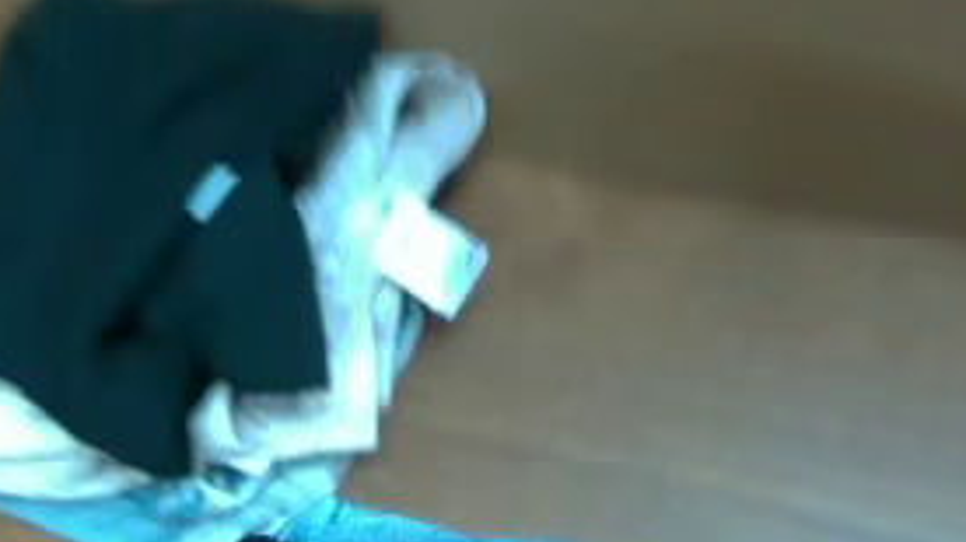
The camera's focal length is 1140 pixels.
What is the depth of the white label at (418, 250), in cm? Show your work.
Actual span ~ 5.2 cm
Edges: (381, 225), (472, 285)
Span in pixels = sqrt((472 - 381)**2 + (285 - 225)**2) = 109 px
Depth = focal length * actual span / span in pixels = 1140 * 5.2 / 109 = 54.4 cm
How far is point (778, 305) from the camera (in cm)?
58.7
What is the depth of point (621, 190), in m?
0.637
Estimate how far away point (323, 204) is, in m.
0.565
